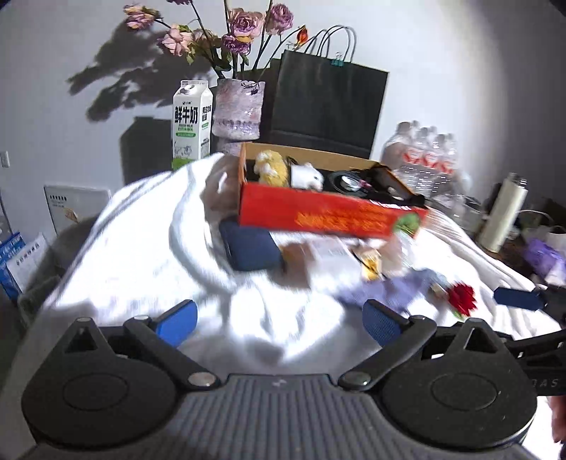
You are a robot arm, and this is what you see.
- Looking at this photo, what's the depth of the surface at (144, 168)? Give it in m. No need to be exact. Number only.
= 0.77
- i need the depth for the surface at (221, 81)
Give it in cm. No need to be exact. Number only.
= 52
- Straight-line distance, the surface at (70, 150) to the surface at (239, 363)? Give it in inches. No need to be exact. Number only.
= 40
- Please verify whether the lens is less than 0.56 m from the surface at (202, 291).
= yes
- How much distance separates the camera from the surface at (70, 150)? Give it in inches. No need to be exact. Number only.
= 29
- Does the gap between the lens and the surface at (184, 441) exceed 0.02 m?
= yes
